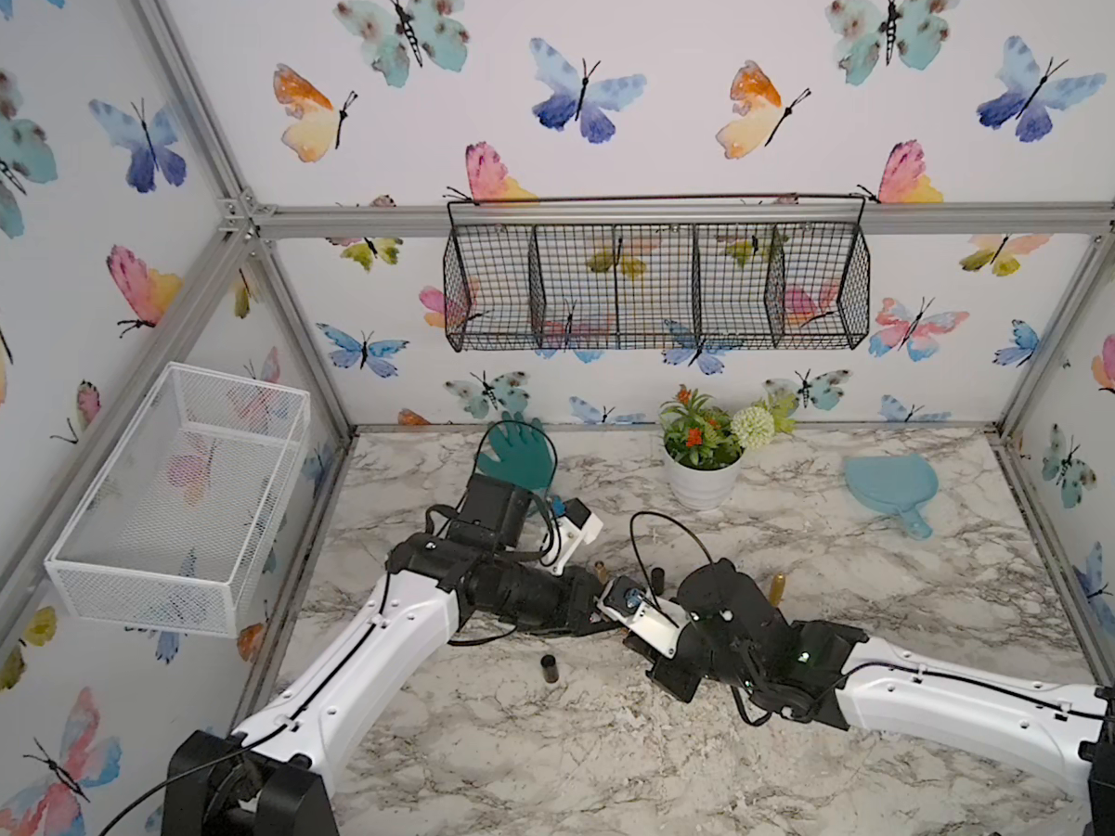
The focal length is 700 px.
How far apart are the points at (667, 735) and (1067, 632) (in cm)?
58.7
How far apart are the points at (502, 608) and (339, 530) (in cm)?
54.3
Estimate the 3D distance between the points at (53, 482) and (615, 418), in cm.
80.5
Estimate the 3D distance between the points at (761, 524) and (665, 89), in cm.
61.6
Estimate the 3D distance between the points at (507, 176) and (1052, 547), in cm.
100.2
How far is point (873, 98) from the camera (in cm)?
85.3
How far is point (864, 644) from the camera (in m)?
0.577
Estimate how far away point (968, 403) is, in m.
1.240
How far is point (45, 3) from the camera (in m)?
0.672
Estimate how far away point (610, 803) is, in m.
0.838
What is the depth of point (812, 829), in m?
0.824
